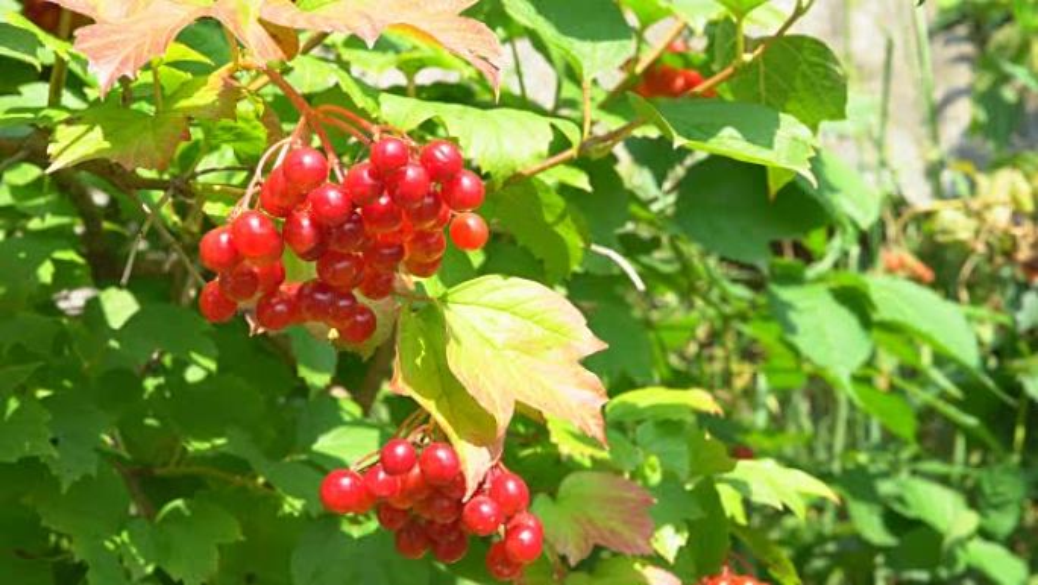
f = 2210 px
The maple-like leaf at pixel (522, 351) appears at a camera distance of 18 inches.
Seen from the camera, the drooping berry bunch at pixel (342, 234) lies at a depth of 17 inches.
